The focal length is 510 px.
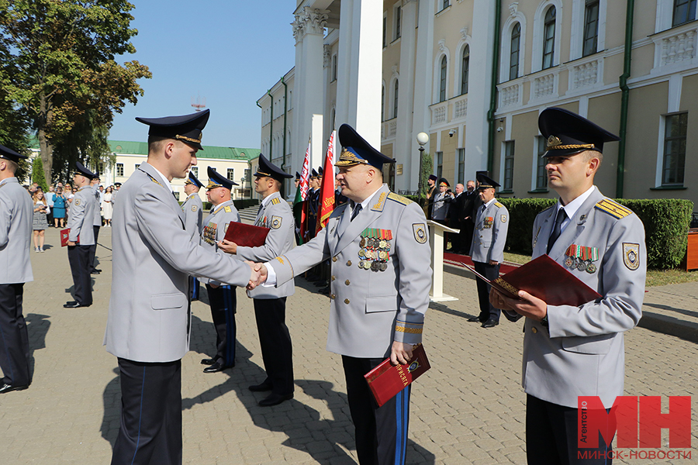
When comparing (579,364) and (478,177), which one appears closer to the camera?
(579,364)

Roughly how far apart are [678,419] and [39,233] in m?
17.2

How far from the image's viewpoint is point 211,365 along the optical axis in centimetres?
542

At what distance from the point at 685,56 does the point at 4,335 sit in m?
14.6

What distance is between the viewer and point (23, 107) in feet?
89.7

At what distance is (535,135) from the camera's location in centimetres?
1661

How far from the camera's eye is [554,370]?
7.44ft

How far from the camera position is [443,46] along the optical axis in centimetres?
2153

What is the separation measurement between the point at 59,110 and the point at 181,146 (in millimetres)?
28989

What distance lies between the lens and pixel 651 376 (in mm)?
5133

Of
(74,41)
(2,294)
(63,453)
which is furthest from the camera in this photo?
(74,41)

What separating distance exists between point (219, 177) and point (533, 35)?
47.2ft

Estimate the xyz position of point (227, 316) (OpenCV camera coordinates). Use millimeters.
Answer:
(-1294, 897, 5410)

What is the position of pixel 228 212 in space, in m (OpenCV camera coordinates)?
(-1.33, -0.22, 5.60)

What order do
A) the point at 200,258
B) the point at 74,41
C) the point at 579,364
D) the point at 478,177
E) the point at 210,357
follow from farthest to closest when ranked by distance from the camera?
the point at 74,41
the point at 478,177
the point at 210,357
the point at 200,258
the point at 579,364

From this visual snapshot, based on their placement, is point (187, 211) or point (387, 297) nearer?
point (387, 297)

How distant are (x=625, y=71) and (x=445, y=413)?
42.0 feet

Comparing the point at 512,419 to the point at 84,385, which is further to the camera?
the point at 84,385

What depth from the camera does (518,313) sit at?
233 cm

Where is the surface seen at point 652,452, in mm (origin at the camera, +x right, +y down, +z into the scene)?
(2192, 1587, 3662)

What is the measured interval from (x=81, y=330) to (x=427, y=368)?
575cm

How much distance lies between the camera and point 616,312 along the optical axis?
2.07 metres

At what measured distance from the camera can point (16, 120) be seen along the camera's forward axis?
28.4m
